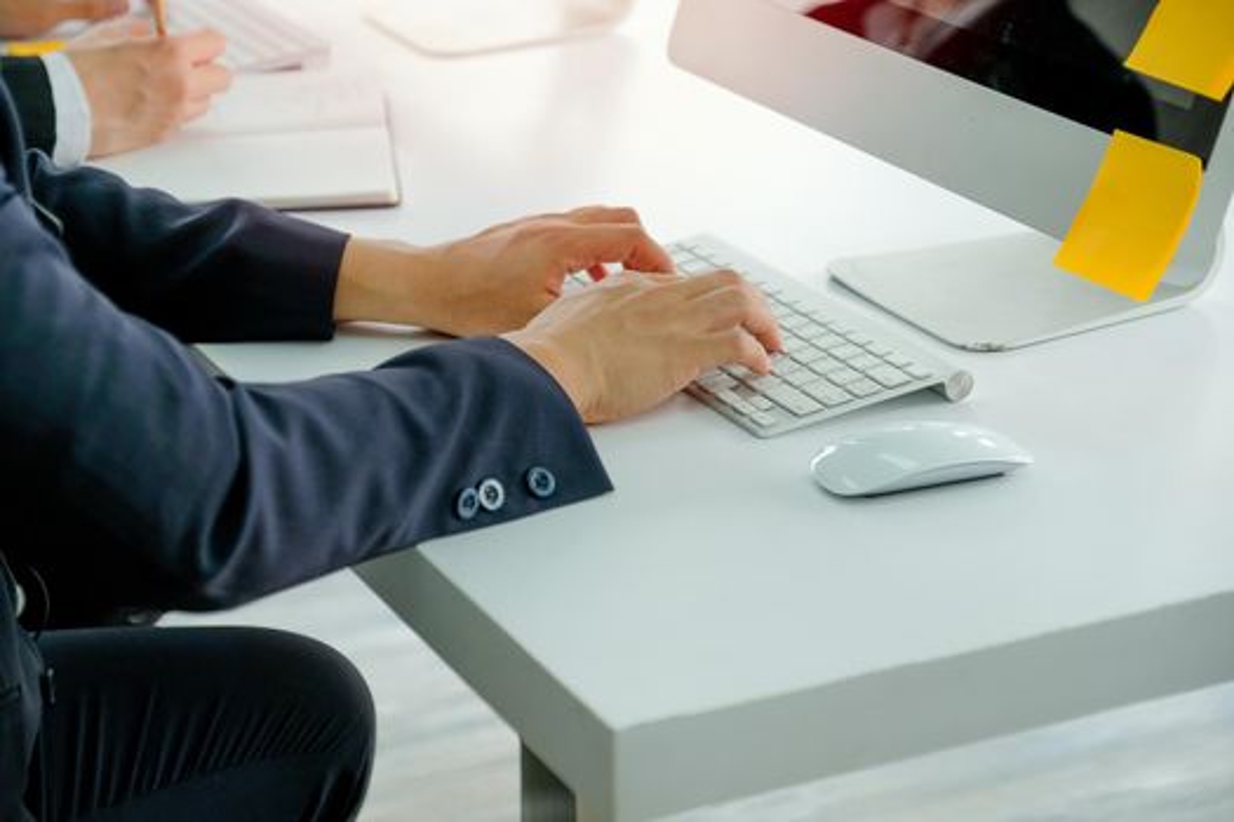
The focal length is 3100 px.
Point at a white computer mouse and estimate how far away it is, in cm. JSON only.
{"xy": [915, 459], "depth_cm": 161.7}
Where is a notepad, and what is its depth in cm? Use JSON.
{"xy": [278, 146], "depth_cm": 212.8}
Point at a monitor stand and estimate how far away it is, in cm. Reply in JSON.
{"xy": [993, 294], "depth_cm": 188.2}
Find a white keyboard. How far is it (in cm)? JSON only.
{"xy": [812, 355], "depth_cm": 175.6}
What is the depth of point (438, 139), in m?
2.167
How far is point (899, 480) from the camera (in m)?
1.610
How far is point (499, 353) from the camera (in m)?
1.630
